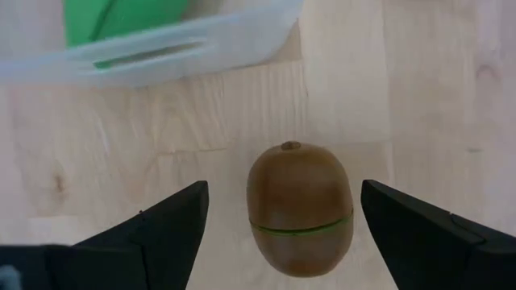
required gripper move to reach the brown kiwi ball seen at x=300, y=207: 0.7 cm right, then 0.7 cm down, then 0.2 cm back
